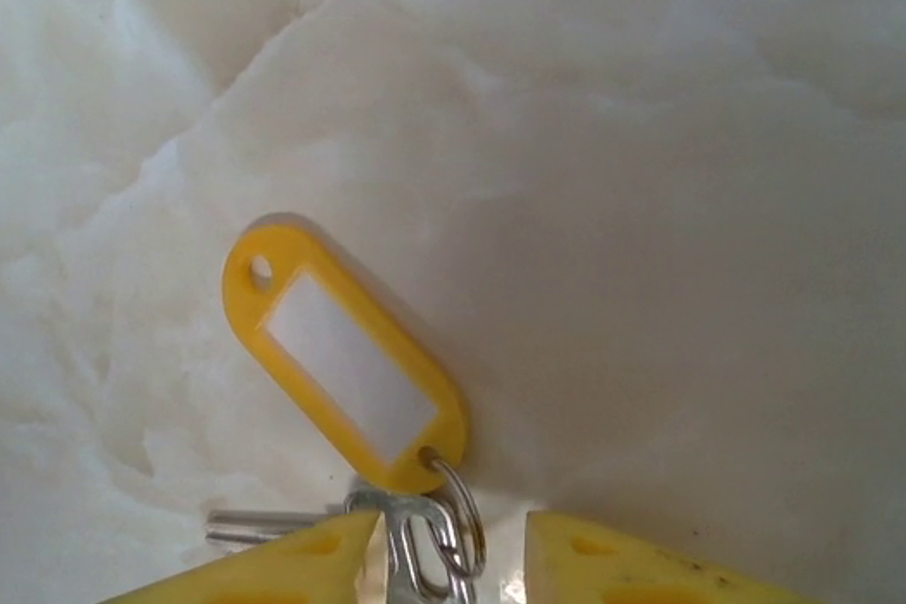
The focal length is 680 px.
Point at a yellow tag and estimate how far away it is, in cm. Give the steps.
Position in the image: (377, 396)
Opposite edges: (237, 243), (424, 447)
Size in pixels = sqrt((424 - 237)^2 + (447 - 243)^2) = 277 px
Physical size: about 4.4 cm
Depth = focal length * physical size / size in pixels = 680 * 4.4 / 277 = 10.8 cm
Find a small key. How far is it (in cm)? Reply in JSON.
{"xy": [420, 603], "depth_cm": 11.0}
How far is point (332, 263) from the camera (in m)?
0.10
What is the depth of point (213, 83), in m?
0.11
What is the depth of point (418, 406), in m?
0.10
